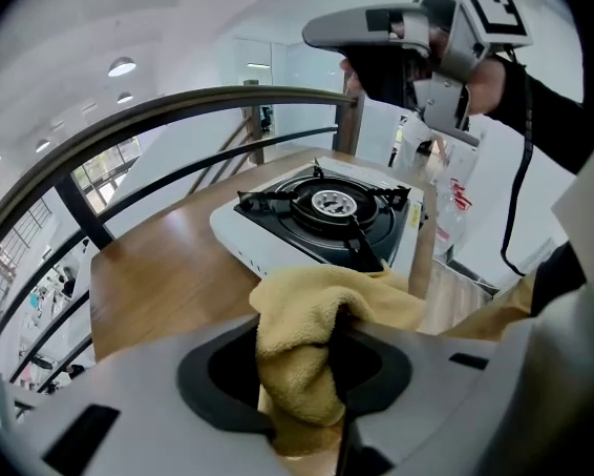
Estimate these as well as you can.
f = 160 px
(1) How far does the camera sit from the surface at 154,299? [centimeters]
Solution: ~19.0 cm
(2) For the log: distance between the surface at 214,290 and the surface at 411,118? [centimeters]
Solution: ~241.0 cm
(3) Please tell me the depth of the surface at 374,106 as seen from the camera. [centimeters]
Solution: ~217.8 cm
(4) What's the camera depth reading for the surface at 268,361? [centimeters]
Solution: ~7.2 cm
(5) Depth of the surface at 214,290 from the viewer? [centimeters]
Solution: ~21.3 cm
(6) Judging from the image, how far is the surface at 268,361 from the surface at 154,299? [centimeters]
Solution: ~24.3 cm
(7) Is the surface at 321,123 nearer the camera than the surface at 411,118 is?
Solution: no
